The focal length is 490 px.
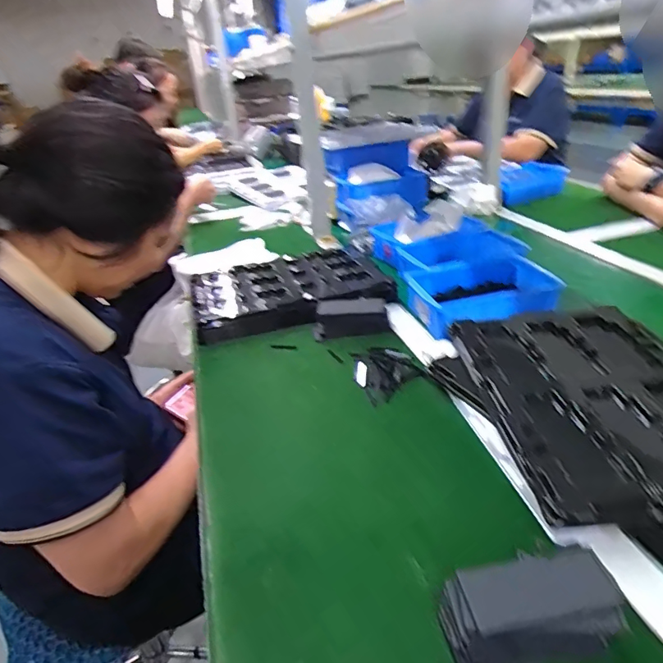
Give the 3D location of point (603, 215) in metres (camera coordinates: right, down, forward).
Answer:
(0.684, -0.292, 1.242)

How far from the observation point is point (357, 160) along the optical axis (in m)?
1.195

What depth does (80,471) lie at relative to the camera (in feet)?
1.610

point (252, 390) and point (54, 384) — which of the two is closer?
point (54, 384)

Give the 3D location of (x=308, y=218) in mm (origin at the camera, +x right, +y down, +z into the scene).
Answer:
(-58, -282, 1235)

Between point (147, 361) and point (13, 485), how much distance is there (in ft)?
3.174

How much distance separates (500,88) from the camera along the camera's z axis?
1181mm

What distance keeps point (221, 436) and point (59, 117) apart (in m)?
0.409

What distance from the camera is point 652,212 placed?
107.5 cm

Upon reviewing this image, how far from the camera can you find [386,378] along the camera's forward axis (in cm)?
63.1

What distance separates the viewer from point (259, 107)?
229.2 cm

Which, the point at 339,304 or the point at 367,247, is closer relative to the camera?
the point at 339,304

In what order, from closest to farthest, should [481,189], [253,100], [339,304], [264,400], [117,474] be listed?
[117,474] → [264,400] → [339,304] → [481,189] → [253,100]

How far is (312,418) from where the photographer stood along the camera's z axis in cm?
60.5

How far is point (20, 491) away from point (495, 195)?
1.126m

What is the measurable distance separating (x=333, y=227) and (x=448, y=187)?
1.452 feet

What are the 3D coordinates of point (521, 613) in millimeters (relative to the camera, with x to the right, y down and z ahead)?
(120, 179, 313)

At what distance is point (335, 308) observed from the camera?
75.5 centimetres

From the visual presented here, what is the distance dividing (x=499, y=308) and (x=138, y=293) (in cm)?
99.3

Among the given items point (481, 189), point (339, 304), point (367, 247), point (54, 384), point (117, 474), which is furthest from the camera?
point (481, 189)

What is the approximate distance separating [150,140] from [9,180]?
0.531 ft

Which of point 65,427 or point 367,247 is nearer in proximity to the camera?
point 65,427

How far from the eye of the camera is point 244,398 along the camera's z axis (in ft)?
2.143
